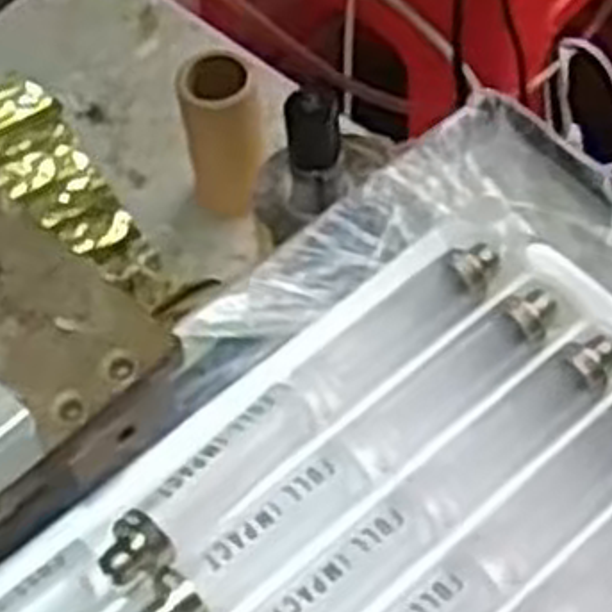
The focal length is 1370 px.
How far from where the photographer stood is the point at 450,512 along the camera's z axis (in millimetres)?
441

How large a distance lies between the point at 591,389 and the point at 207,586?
0.471 ft

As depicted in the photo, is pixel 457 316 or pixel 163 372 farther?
pixel 457 316

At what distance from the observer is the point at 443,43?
2.994 feet

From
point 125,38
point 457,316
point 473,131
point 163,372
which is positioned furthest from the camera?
point 125,38

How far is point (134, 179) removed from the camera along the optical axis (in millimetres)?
613

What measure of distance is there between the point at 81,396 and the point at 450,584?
12.6 centimetres

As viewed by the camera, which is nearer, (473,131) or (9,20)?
(473,131)

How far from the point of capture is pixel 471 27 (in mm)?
894

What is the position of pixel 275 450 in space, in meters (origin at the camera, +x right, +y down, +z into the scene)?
(-0.010, 0.048, 0.454)

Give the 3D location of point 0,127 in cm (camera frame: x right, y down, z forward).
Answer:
(-14.2, -8.3, 64.1)

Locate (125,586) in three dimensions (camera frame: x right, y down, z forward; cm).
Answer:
(-5.6, 8.7, 42.9)

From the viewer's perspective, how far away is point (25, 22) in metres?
0.68

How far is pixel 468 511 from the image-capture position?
44.1cm

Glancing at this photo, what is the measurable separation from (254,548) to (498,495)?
3.21 inches

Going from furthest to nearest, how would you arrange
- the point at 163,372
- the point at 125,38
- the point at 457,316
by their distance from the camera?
the point at 125,38
the point at 457,316
the point at 163,372

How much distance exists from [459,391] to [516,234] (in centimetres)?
6.8

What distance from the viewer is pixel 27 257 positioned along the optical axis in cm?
44.8

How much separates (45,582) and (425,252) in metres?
0.18

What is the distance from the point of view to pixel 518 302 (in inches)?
18.69

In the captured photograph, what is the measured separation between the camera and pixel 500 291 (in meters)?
0.48

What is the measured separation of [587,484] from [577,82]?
58.4 centimetres

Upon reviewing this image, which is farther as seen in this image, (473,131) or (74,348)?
(473,131)
